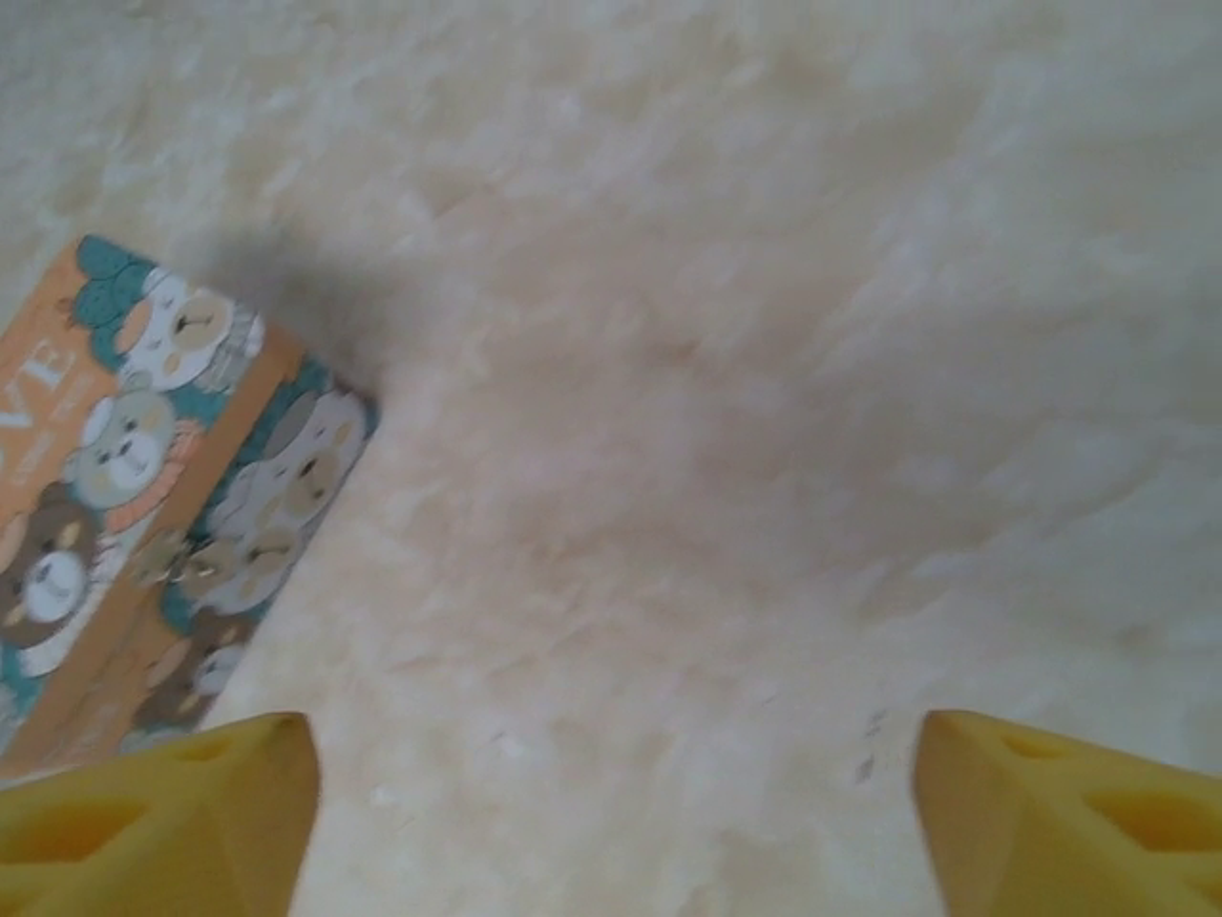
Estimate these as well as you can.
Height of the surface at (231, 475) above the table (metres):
0.055
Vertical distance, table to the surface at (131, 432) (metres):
0.073
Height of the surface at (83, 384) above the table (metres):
0.073
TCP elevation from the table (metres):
0.154
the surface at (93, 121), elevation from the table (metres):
0.000
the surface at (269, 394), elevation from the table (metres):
0.059
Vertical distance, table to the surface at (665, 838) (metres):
0.000
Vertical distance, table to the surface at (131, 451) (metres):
0.073
